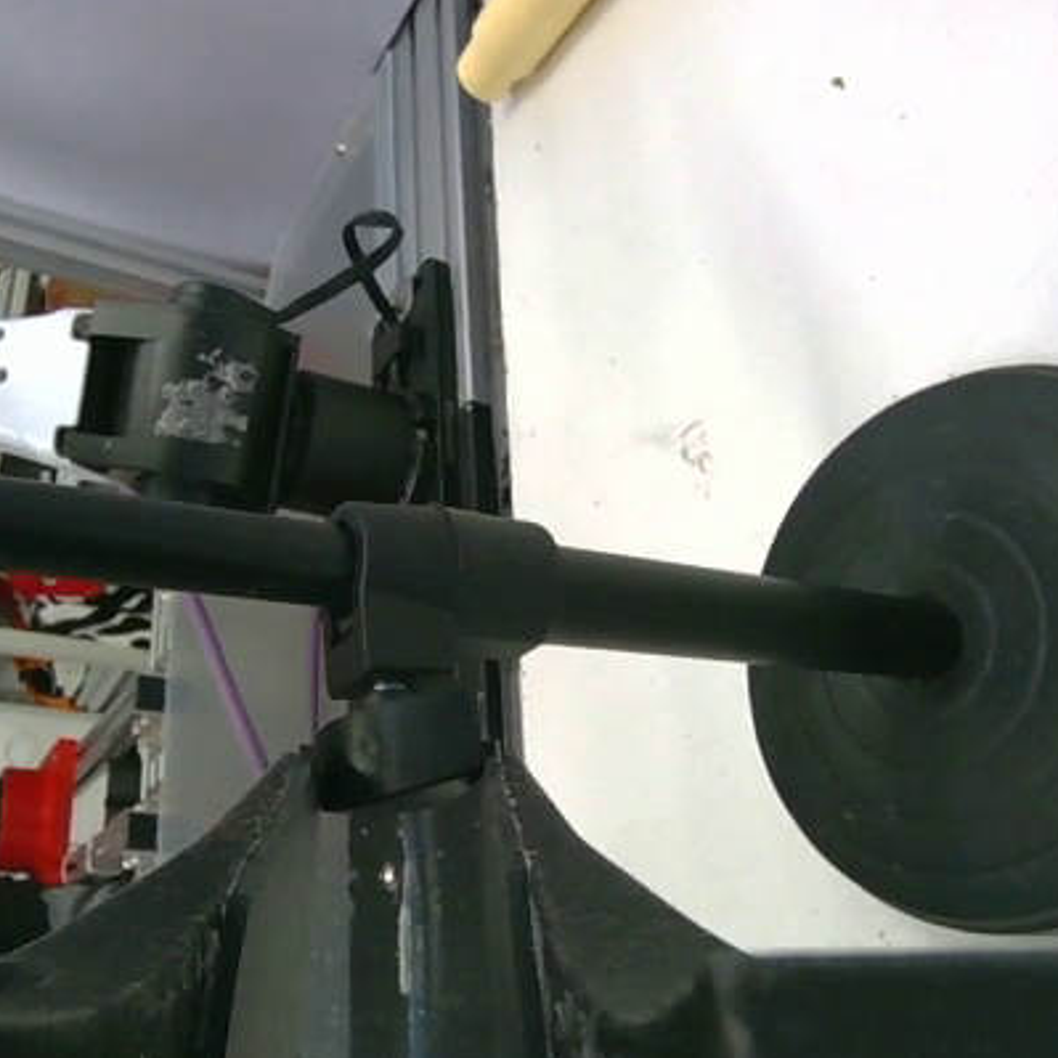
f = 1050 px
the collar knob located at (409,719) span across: 1.6 cm.
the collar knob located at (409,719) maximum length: 2.4 cm.
